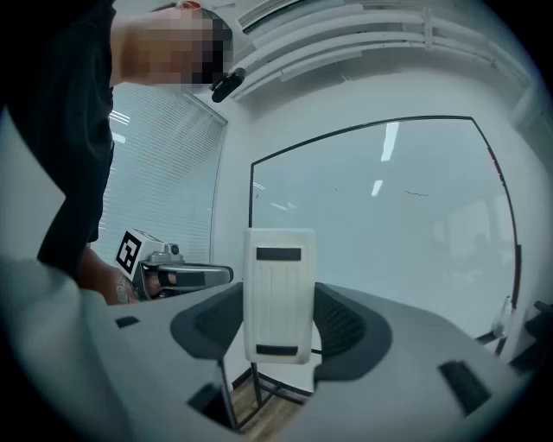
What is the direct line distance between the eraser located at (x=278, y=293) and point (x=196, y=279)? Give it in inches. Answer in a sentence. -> From the eraser located at (x=278, y=293) to point (x=196, y=279) it is 4.7 in.
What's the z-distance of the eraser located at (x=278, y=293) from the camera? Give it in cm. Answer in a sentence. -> In this image, the depth of the eraser located at (x=278, y=293) is roughly 9.6 cm.
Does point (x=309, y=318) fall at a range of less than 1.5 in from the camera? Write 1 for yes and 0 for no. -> 0
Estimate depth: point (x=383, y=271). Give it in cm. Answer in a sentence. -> Looking through the camera, point (x=383, y=271) is about 33.0 cm away.
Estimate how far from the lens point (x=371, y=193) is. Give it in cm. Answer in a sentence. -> Point (x=371, y=193) has a depth from the camera of 39.3 cm.
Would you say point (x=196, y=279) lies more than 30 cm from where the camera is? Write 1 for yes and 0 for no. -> 0
